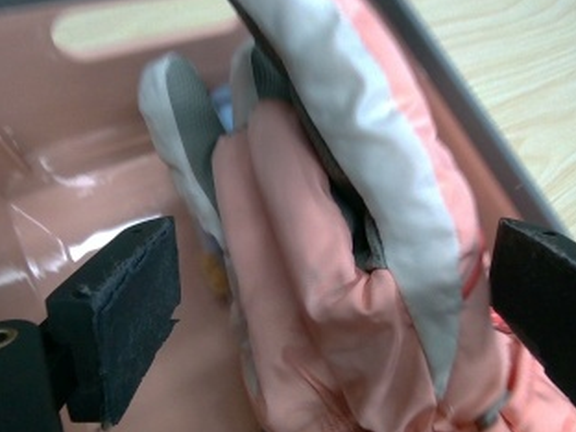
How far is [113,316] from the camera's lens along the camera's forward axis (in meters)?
0.068

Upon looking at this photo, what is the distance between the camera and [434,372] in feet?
0.275

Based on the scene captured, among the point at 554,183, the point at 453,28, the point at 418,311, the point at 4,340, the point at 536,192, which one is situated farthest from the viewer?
the point at 453,28

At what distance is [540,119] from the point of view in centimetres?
30.3

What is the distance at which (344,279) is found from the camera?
0.086 m

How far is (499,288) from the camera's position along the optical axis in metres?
0.090

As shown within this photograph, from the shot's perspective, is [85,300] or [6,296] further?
[6,296]

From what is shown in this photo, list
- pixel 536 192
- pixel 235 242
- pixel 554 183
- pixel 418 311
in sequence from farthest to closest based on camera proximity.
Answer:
1. pixel 554 183
2. pixel 536 192
3. pixel 235 242
4. pixel 418 311

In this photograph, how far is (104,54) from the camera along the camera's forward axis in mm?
168

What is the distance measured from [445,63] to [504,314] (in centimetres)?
11.5

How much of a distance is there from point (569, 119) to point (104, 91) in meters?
0.337

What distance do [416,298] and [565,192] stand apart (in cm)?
26.8

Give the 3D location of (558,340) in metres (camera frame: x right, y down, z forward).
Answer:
(0.051, 0.024, 0.074)

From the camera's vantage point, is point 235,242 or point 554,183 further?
point 554,183

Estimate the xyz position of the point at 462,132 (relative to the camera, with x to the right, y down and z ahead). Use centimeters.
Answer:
(7.2, -3.5, 16.2)

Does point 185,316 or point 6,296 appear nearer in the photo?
point 6,296

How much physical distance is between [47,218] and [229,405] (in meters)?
0.121

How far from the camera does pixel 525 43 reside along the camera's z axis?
1.095 feet

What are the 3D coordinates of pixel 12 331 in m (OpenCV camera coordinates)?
(-0.043, 0.018, 0.063)

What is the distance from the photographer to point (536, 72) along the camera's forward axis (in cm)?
32.3

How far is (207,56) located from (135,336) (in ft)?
0.517

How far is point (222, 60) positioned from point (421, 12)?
0.196 meters

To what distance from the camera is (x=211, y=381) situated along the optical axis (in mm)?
187
